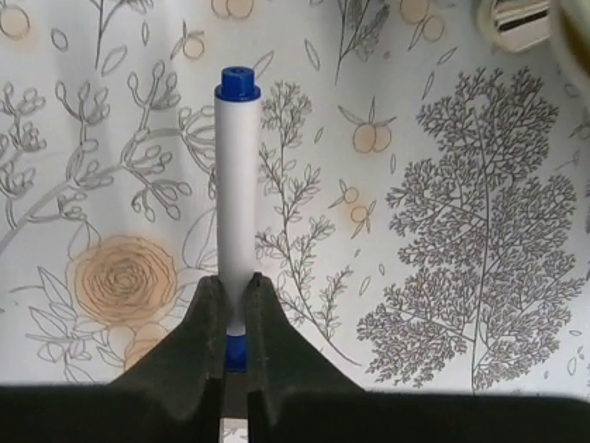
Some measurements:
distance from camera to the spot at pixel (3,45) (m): 0.160
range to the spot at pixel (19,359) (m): 0.204
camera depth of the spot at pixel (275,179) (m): 0.202
